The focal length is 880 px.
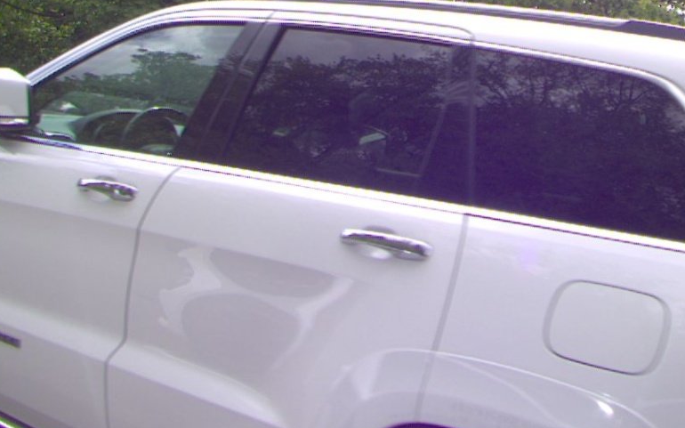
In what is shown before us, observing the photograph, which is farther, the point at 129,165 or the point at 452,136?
the point at 129,165

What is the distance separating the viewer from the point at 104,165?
2681 mm

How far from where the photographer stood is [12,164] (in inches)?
116

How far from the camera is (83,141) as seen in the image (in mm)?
2853

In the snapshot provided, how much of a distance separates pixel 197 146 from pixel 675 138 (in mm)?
1317

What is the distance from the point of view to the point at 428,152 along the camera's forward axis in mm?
2029

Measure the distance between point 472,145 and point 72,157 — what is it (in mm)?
1346

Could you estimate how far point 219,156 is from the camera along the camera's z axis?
2.42m

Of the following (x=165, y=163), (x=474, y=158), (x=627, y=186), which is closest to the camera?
(x=627, y=186)

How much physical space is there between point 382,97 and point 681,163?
2.32 meters

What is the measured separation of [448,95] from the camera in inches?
80.4

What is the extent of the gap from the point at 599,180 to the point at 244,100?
102 cm

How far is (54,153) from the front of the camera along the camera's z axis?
288 centimetres

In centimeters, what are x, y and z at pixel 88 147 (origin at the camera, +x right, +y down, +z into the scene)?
(-74, -20, 284)

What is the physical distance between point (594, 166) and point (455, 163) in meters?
0.33

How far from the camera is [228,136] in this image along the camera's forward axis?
2.41 m

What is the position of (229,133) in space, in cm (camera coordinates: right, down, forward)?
(-29, -21, 249)

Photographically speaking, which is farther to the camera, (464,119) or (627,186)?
(464,119)

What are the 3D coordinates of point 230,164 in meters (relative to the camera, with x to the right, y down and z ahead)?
(-0.28, -0.13, 2.42)

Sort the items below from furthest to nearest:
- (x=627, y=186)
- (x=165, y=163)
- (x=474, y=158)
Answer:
(x=165, y=163) → (x=474, y=158) → (x=627, y=186)

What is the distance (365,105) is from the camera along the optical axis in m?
3.88

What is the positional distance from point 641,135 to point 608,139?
12 cm

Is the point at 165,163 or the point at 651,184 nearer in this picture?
the point at 651,184
